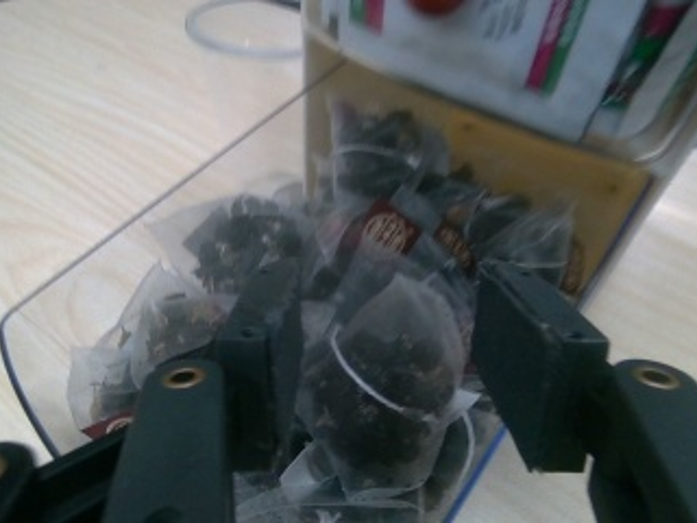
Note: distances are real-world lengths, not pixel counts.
**Question:** Quick check: how far is the point at [645, 338] from the point at [133, 336]? Tell me briefly.
**Answer:** Looks like 0.21 meters.

**Question:** Check if the point at [645, 338] is closer to camera than the point at [133, 336]. Answer yes or no.
**Answer:** no

**Question:** Are the camera and the point at [438, 168] less than 0.4 meters apart? Answer yes or no.
**Answer:** yes

**Question:** Could you check if the point at [395, 44] is closer to the camera than 0.2 meters? Answer yes or no.
**Answer:** yes

**Question:** Tell me: the point at [595, 96] or the point at [53, 27], which is nearer the camera? Answer in a sentence.
**Answer:** The point at [595, 96] is closest.

